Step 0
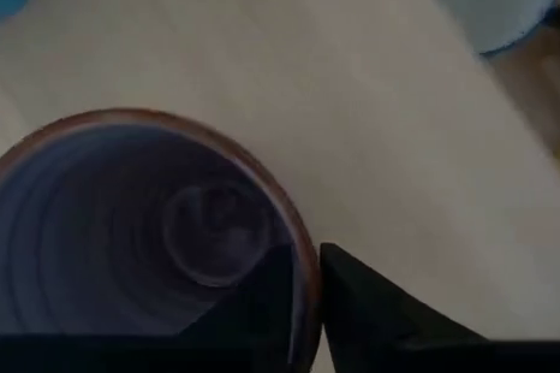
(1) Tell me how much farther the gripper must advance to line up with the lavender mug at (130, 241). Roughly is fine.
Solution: Around 3 cm forward.
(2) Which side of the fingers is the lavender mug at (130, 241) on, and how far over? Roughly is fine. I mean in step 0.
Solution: Roughly 7 cm to the left.
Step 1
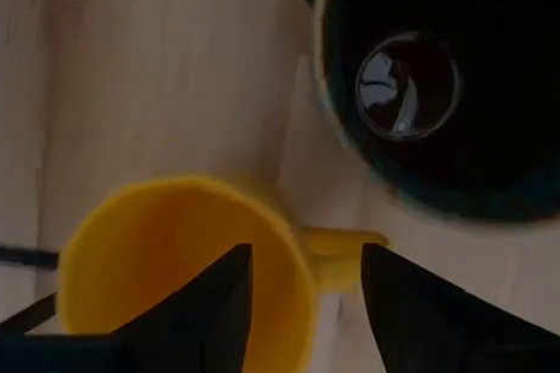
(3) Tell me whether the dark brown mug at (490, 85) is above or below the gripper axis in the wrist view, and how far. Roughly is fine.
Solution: Move 4 cm up.
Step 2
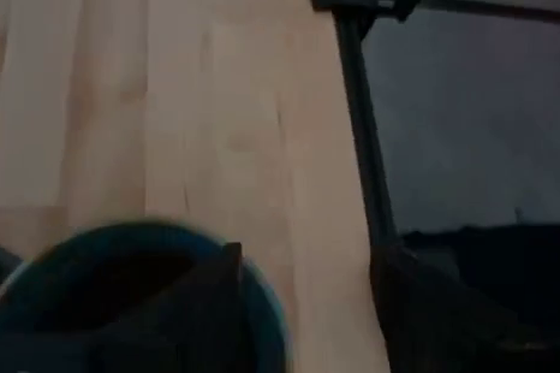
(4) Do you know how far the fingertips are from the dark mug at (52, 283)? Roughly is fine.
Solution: About 9 cm straight-line.
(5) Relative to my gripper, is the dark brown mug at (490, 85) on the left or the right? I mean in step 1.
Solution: The answer is right.
